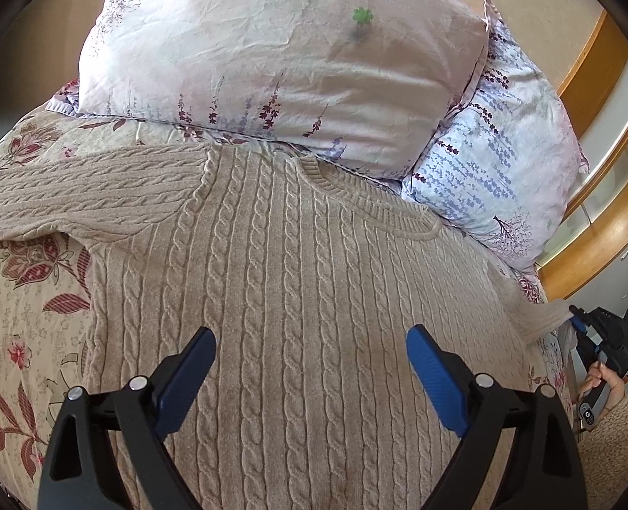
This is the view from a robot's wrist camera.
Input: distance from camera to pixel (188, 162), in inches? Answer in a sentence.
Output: The picture puts pixel (188, 162) at a depth of 8.6 inches.
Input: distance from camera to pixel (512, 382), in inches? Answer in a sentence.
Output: The picture puts pixel (512, 382) at a depth of 8.7 inches.
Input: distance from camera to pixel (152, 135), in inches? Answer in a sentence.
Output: The picture puts pixel (152, 135) at a depth of 9.0 inches.
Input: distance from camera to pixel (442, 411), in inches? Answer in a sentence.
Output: The picture puts pixel (442, 411) at a depth of 2.6 inches.
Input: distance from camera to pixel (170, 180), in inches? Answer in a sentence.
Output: The picture puts pixel (170, 180) at a depth of 7.8 inches.
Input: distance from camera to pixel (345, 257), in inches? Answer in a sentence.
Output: The picture puts pixel (345, 257) at a depth of 9.0 inches.
